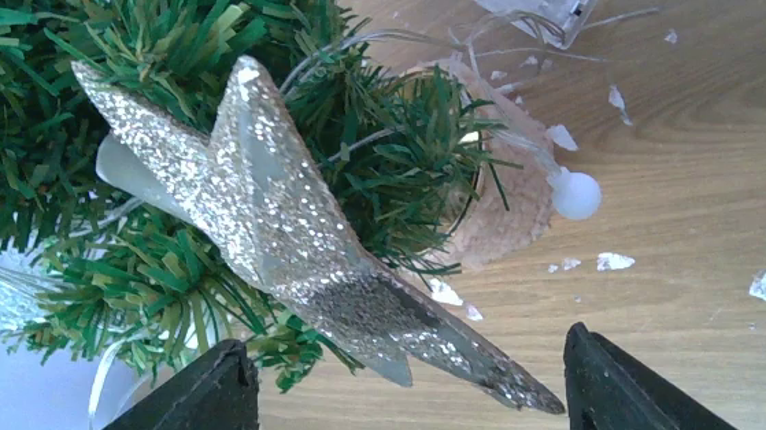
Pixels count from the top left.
* **TCP centering move for the silver glitter star seen at <248, 186>:** 24mm left; 37mm up
* **the silver glitter star seen at <248, 186> observed depth:** 78mm
